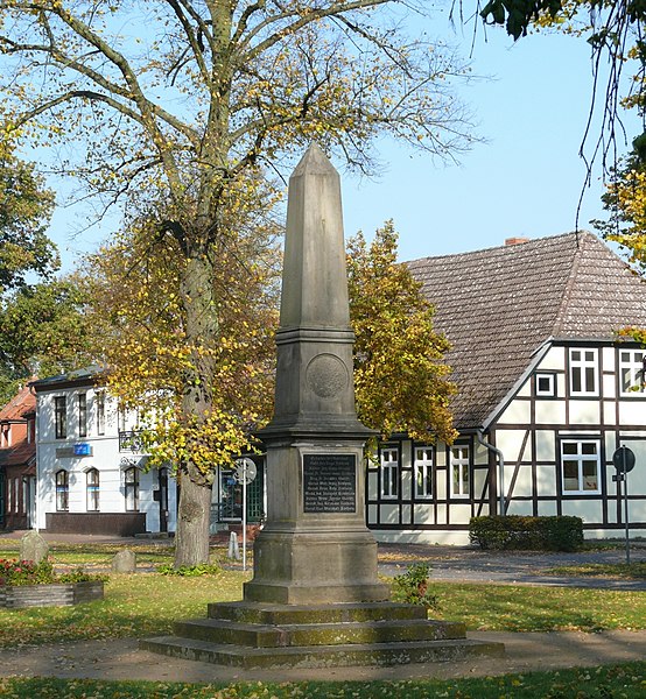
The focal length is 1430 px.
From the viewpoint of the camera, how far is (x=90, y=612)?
67.4ft

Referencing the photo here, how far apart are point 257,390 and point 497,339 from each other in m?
14.2

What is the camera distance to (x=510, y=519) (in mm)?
41250

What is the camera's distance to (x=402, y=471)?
160ft

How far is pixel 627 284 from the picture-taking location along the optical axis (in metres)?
48.6

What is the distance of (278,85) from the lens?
27297mm

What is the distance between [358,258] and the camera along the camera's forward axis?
4184 cm

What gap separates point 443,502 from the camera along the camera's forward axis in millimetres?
46688

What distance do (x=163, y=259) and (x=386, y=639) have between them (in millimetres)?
15899

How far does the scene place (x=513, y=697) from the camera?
11.4 meters

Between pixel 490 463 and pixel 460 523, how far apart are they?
8.18ft

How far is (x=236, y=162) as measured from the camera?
28156mm

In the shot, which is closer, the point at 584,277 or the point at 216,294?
the point at 216,294

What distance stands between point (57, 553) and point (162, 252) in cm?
1447

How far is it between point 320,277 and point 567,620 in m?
5.73

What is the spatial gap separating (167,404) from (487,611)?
42.6ft

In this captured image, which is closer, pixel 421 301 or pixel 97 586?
pixel 97 586

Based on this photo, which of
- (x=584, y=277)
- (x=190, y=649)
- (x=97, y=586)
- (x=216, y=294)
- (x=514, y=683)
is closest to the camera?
(x=514, y=683)

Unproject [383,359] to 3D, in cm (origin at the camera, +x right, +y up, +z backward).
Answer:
(165, -27, -3938)

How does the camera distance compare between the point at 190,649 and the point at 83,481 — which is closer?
the point at 190,649

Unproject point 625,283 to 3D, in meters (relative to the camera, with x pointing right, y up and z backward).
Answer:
(10.25, 2.23, -48.50)

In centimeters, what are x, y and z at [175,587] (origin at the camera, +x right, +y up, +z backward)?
(-257, -416, -2498)

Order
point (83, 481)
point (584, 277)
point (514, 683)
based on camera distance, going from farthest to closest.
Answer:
point (83, 481) > point (584, 277) > point (514, 683)
